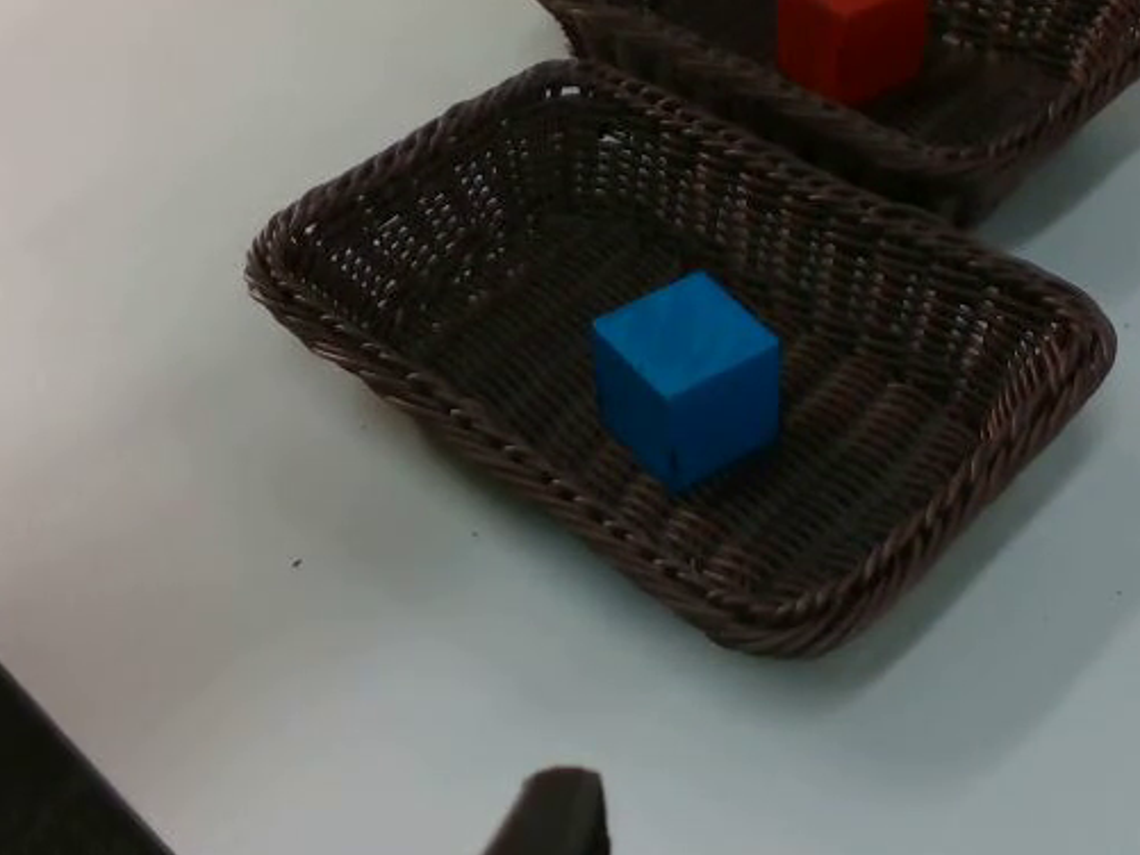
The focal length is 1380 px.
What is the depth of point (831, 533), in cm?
49.1
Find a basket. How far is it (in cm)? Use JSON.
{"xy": [449, 269], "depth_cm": 58.8}
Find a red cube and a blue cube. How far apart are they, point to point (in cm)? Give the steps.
Red cube: pixel (854, 12), depth: about 61.2 cm
Blue cube: pixel (686, 367), depth: about 47.6 cm
Difference across the image: about 18.4 cm
Depth difference = 61.2 - 47.6 = 13.6 cm
Straight-line distance = sqrt(difference across the image^2 + depth difference^2) = sqrt(18.4^2 + 13.6^2) = 22.9 cm
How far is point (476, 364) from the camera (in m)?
0.556
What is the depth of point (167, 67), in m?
0.738
